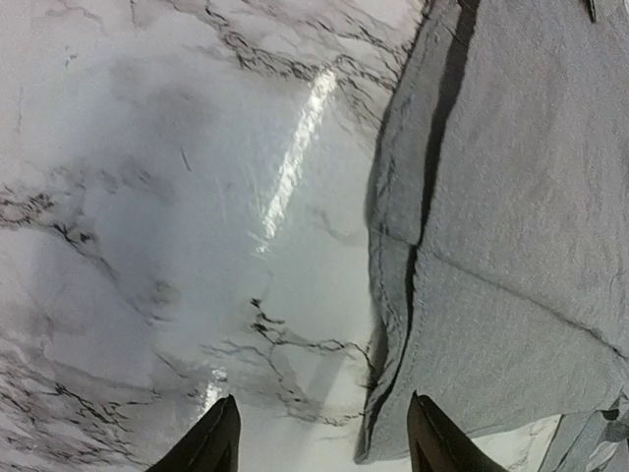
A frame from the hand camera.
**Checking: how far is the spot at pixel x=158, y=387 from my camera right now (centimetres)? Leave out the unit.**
11.0

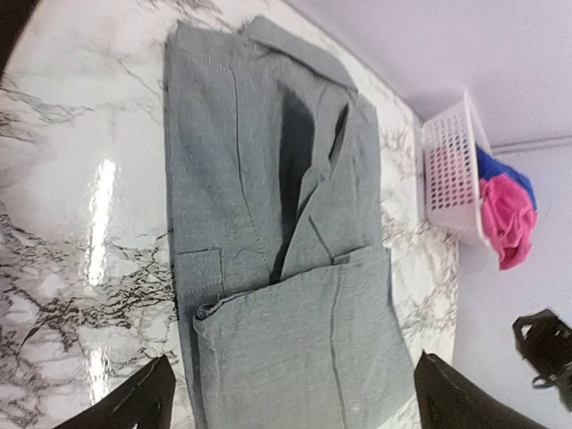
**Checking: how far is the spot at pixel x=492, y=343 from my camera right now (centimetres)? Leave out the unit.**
58.5

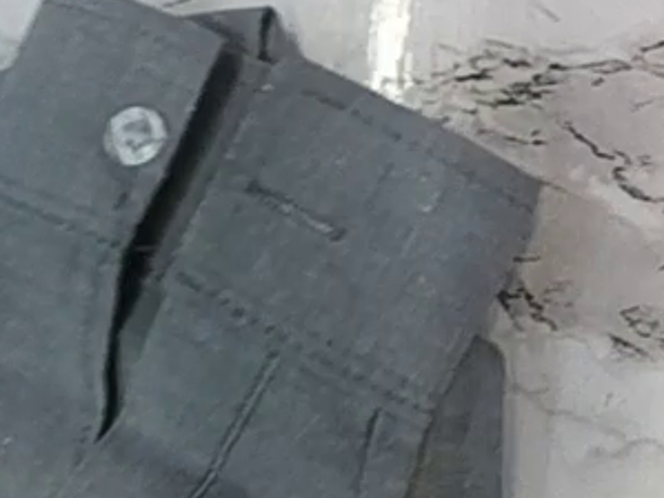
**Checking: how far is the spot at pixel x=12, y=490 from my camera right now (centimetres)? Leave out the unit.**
15.8

